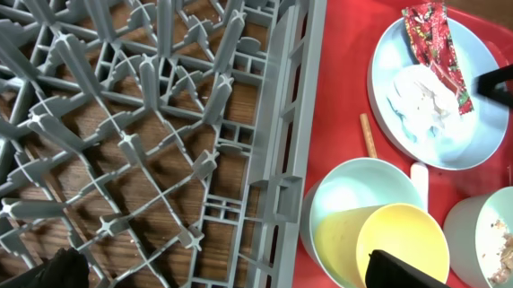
How far do the fingertips need to slide left or right to match up with the yellow cup at (393, 228)? In m, please. Return JSON. Count right as positive. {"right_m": 0.12}
What distance along the pointing axis separates the jaws from the yellow cup at (393, 228)? In m, please. Return JSON. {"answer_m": 0.10}
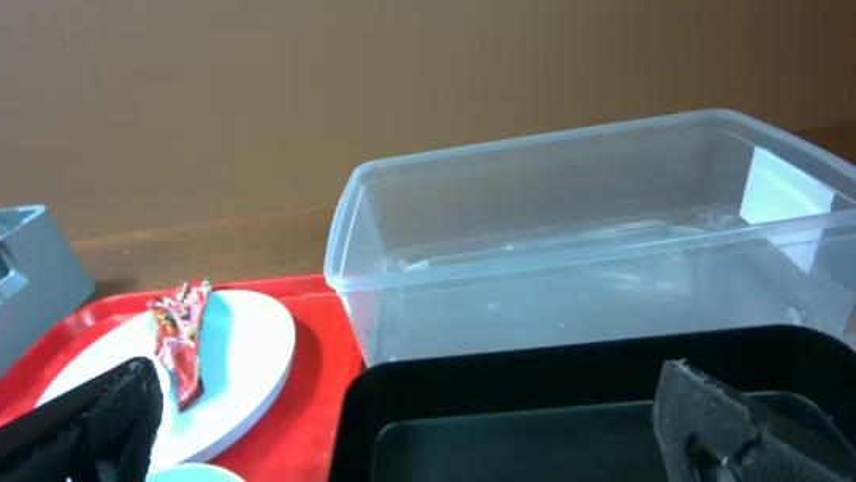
How far do the fingertips need to slide left or right to match up with the red wrapper at (178, 308)? In m, please. Return JSON. Count right as positive. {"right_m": -0.19}
What distance along the pointing axis separates the jaws from the red wrapper at (178, 308)? In m, please. Return JSON. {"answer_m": 0.28}
